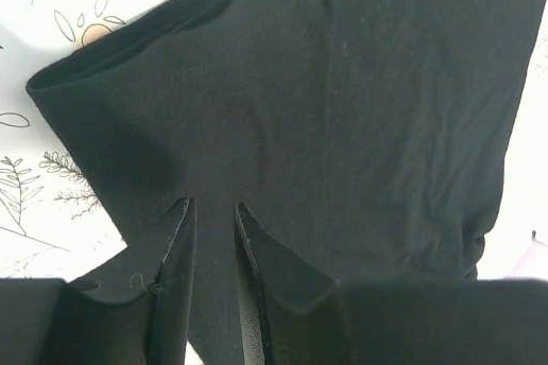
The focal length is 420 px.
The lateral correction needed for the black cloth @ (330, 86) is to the right.
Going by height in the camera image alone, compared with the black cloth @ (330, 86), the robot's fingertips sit lower.
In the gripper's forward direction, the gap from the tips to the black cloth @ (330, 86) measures 8.9cm.
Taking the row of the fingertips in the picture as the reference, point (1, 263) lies below it.
